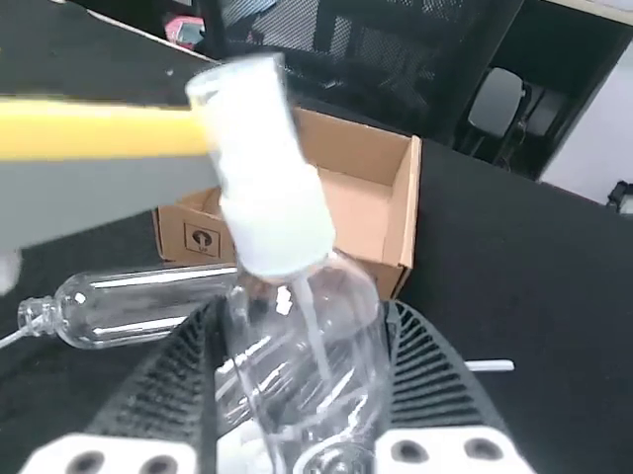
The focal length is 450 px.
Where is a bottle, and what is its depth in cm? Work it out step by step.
Location: (120, 308)
Edges: (115, 273), (121, 345)
Span in the image = sqrt((121 - 115)**2 + (345 - 273)**2) = 72 px
Real span ~ 3.7 cm
Depth = focal length * real span / span in the image = 450 * 3.7 / 72 = 23.1 cm
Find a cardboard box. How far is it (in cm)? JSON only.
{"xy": [368, 165], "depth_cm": 38.9}
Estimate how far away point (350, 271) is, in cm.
11.4
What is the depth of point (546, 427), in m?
0.244
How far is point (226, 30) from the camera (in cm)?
77.2
